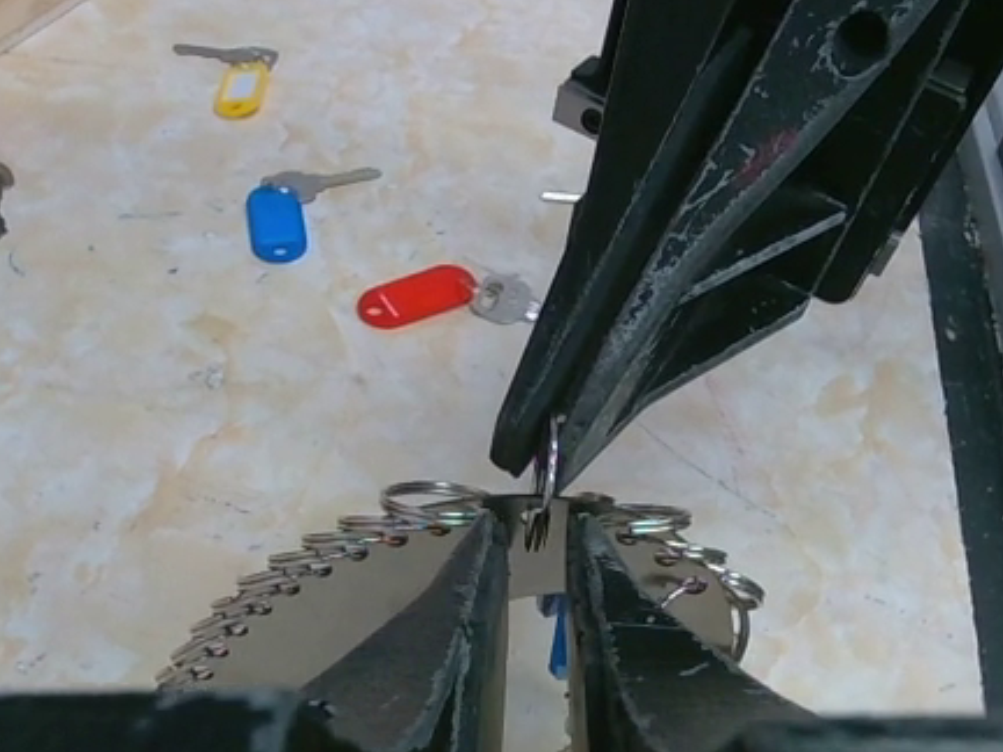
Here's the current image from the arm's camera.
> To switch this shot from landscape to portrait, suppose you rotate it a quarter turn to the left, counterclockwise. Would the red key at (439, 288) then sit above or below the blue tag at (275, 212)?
Above
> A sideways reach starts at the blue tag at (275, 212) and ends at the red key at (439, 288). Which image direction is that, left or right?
Right
